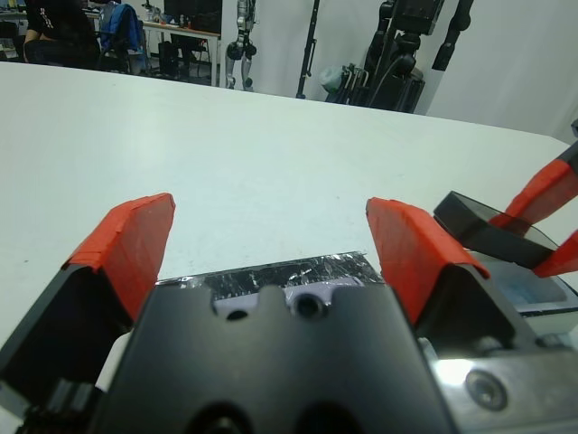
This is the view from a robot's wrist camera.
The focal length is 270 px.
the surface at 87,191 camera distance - 0.21 meters.
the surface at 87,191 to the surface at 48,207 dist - 0.03 meters.
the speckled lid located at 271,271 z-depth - 0.13 meters.
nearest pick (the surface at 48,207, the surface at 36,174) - The surface at 48,207.
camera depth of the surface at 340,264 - 0.14 meters.
